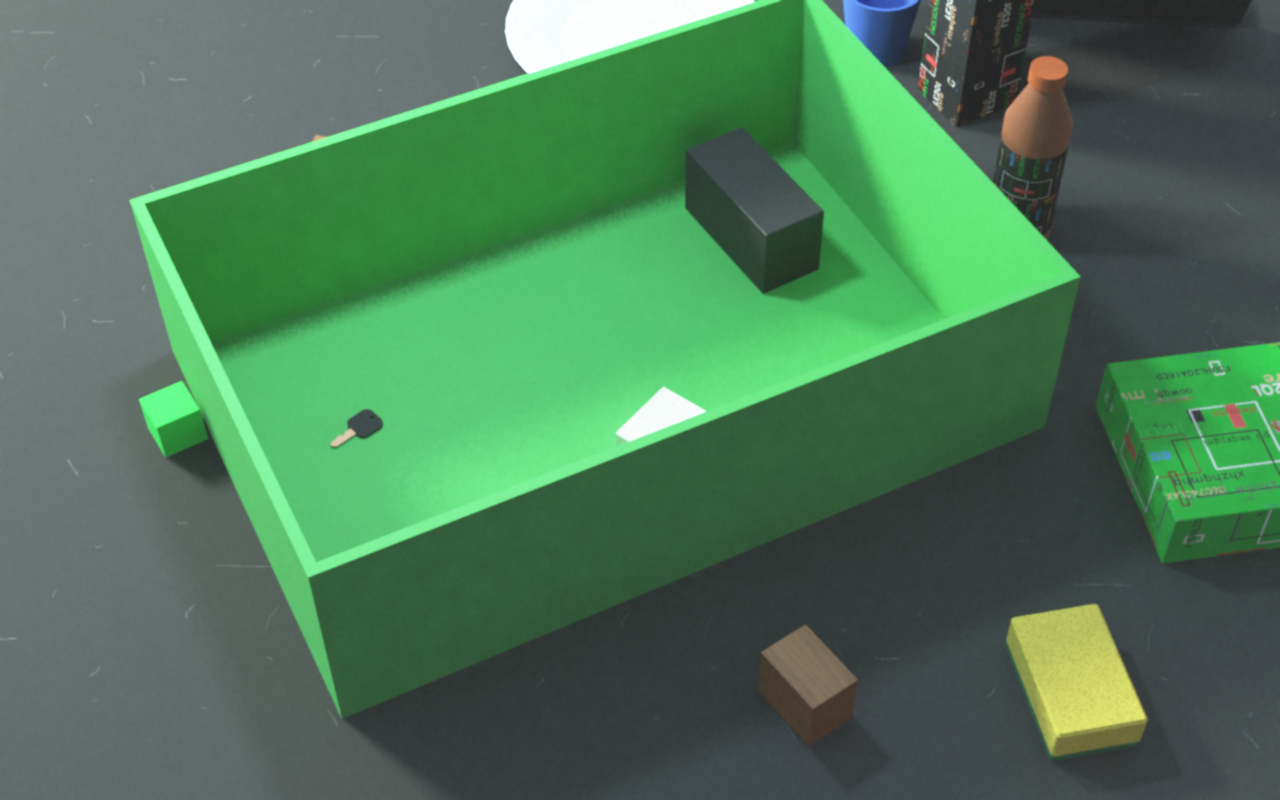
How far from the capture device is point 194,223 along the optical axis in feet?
4.819

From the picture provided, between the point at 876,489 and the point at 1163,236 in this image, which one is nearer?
the point at 876,489

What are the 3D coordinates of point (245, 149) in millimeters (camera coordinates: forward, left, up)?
(1731, 366, 232)

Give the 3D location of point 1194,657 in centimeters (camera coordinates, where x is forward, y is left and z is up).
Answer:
(135.4, -40.2, -18.7)

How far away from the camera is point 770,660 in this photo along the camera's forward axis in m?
1.297

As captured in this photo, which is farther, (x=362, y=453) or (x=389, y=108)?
(x=389, y=108)

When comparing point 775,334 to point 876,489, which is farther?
point 775,334

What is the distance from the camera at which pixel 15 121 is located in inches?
69.30

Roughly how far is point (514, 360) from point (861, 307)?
0.978ft

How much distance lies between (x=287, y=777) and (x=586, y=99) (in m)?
0.617

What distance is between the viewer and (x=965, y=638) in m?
1.366

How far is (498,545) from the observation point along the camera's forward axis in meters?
1.269

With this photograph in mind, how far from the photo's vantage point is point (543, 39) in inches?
71.70

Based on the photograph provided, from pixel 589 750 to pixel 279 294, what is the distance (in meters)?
0.497

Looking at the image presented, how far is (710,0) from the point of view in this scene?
1.859 meters

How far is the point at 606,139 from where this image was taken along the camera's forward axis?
161.4 cm

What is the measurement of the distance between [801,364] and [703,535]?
0.227 m
